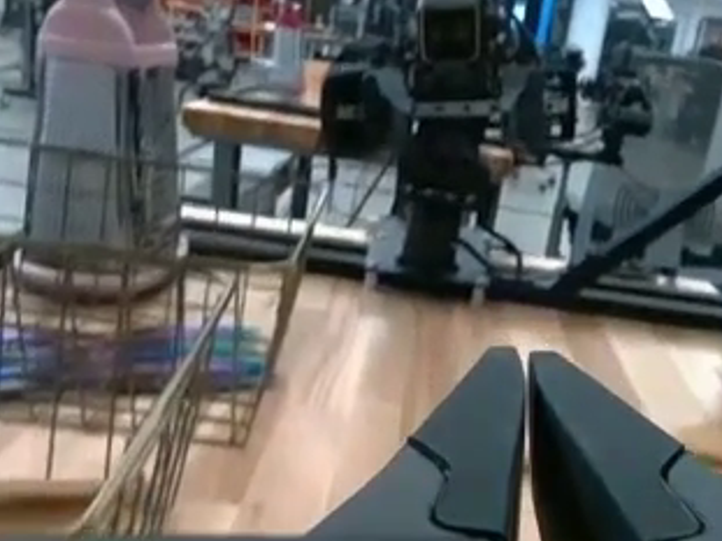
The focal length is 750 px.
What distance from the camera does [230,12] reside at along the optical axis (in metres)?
4.510

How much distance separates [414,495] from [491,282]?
79.4cm

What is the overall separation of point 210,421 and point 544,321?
399mm

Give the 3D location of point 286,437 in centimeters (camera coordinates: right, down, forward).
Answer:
(-4.9, 11.6, 53.4)

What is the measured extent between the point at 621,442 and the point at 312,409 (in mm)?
511

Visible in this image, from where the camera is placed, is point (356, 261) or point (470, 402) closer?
point (470, 402)

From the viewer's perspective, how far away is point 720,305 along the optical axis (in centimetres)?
85.8

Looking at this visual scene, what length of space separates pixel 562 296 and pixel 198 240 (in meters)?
0.417

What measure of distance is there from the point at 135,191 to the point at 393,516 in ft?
2.161

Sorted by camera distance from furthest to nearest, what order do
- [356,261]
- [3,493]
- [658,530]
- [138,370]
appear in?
[356,261] > [138,370] > [3,493] > [658,530]

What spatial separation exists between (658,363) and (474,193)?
0.827 feet

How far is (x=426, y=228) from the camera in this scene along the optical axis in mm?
808

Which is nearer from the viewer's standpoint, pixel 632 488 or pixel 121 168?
pixel 632 488

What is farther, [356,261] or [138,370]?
[356,261]

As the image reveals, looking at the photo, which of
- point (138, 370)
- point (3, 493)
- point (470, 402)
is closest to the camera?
point (470, 402)

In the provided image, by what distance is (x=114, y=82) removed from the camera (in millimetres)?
683

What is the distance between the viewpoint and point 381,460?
1.709 feet

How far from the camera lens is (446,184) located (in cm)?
75.0

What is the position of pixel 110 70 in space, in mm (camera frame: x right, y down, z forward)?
(-213, -173, 680)

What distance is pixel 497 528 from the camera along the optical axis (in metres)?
0.059

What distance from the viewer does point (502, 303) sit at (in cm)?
83.8

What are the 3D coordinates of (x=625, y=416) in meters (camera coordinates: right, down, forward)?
(0.029, 0.016, 0.078)

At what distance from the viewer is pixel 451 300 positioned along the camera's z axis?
0.827 metres
